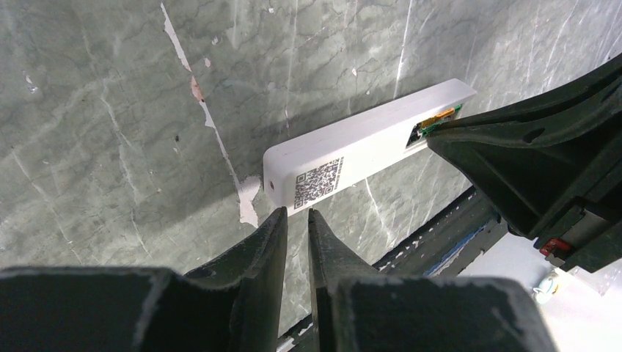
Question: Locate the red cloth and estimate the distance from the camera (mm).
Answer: There isn't a red cloth in this view.

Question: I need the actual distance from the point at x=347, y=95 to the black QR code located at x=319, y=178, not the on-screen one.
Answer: 54 mm.

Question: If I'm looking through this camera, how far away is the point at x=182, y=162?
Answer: 141 mm.

